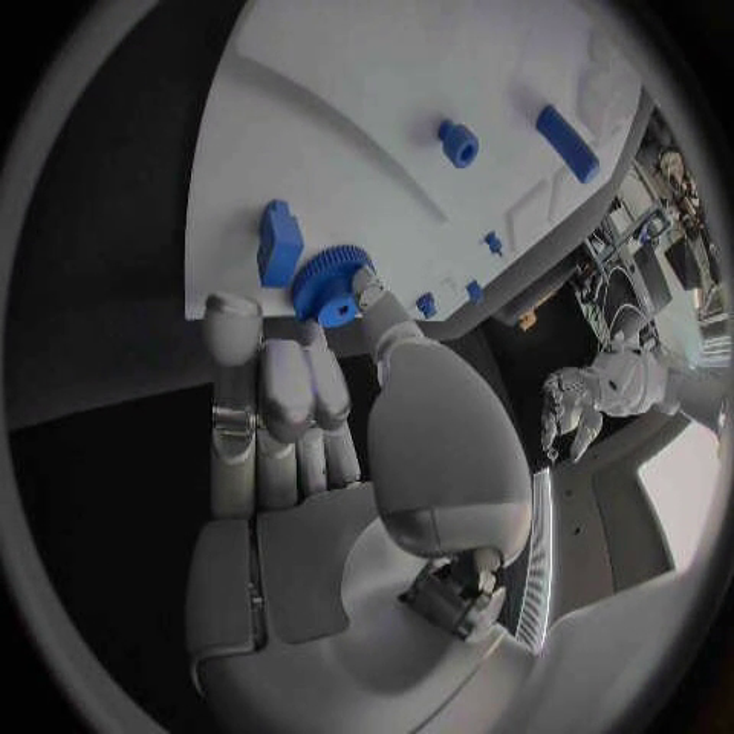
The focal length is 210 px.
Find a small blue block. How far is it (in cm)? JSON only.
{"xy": [280, 243], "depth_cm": 6.5}
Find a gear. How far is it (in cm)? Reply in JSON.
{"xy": [323, 285], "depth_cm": 12.0}
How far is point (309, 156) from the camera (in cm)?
6.5
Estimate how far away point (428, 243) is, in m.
0.15
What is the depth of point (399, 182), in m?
0.09
